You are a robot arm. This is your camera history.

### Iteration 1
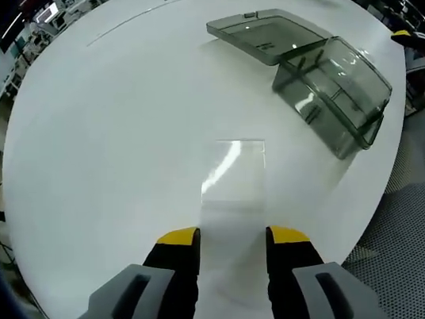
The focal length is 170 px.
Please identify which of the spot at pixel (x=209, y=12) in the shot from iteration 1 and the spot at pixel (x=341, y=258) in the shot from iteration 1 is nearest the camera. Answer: The spot at pixel (x=341, y=258) in the shot from iteration 1
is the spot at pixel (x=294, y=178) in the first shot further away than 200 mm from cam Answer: No

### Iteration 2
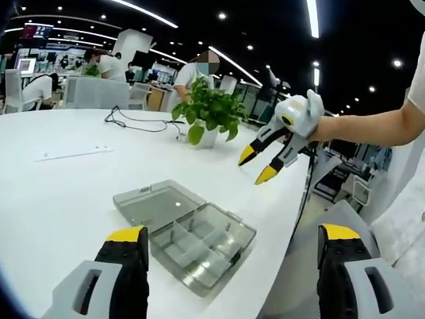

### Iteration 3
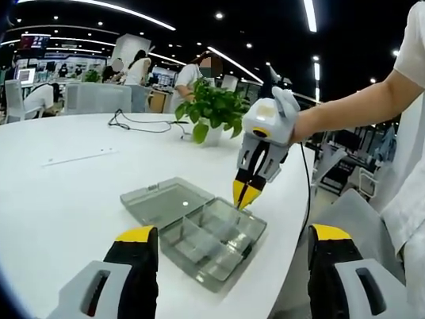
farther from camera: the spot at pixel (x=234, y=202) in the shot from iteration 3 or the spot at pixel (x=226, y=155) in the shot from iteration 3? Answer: The spot at pixel (x=226, y=155) in the shot from iteration 3
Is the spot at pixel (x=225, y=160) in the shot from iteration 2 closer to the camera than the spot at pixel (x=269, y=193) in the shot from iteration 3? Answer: No
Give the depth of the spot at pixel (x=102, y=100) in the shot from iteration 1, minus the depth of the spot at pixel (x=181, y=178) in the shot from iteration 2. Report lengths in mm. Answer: -305 mm
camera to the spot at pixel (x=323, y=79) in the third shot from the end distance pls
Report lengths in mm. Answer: 169 mm
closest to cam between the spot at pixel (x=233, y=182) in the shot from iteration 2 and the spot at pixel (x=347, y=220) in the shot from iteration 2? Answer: The spot at pixel (x=347, y=220) in the shot from iteration 2
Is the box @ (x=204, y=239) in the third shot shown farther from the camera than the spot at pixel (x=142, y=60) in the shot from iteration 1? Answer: Yes
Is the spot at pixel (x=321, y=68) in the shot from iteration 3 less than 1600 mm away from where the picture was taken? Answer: No
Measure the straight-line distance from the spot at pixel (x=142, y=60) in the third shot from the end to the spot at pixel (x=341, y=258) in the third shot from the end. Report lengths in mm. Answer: 339 mm
